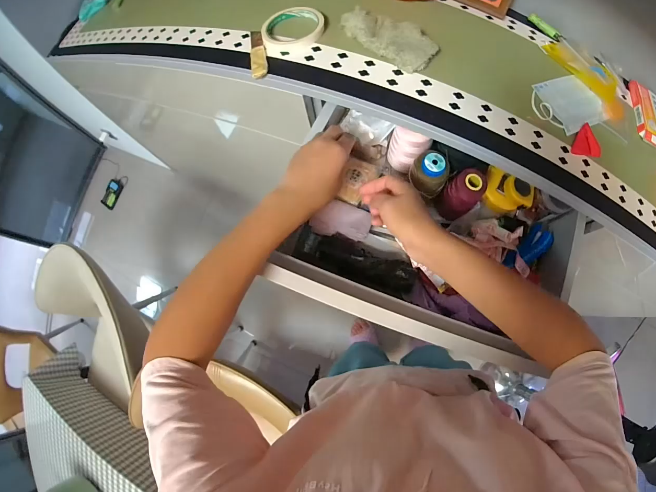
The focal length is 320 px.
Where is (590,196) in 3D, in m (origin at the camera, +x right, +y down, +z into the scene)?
(0.347, -0.073, 0.322)

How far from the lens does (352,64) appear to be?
1.248 feet

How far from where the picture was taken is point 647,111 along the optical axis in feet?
1.004

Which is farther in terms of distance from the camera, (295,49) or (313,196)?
(295,49)

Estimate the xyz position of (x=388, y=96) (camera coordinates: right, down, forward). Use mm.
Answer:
(69, -189, 370)

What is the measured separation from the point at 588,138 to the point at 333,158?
35.3cm

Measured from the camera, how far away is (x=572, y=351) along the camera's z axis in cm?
24.1

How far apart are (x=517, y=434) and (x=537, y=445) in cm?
2.5

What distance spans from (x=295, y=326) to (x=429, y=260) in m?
1.222

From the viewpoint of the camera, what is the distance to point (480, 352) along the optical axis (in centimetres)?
31.5

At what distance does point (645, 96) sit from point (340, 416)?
0.718 meters

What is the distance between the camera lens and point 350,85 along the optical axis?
376 mm

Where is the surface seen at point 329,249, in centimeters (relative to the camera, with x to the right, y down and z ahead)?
(0.3, 0.5, 46.0)

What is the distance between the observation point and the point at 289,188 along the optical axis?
1.080ft

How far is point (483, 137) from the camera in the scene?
350mm

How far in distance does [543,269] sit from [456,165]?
0.712 ft

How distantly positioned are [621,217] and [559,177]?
0.124 meters

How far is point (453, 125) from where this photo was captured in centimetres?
35.7

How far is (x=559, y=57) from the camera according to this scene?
1.149 feet

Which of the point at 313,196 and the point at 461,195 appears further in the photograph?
the point at 461,195
